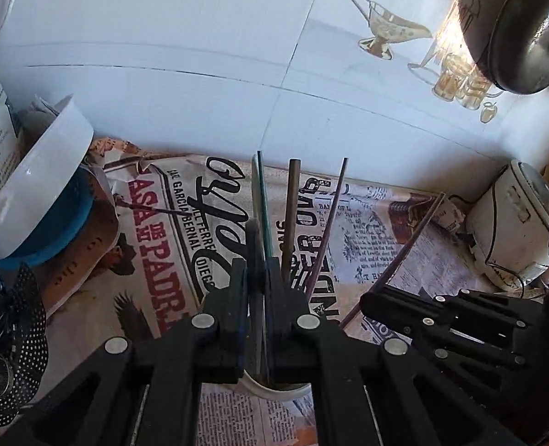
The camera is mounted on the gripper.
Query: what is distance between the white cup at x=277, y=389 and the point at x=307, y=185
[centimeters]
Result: Somewhere around 28.1 cm.
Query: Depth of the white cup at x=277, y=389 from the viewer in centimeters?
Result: It's about 19.2 cm away.
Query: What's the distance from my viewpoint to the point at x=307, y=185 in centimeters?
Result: Around 40.0 cm.
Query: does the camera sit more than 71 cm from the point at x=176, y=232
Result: No.
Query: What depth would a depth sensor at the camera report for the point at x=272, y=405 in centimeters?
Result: 25.7 cm or so.
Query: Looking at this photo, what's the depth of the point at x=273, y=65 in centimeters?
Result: Around 28.4 cm.
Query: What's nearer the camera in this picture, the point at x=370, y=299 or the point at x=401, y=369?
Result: The point at x=401, y=369 is closer to the camera.
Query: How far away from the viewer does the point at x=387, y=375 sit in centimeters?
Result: Approximately 6.1 cm.
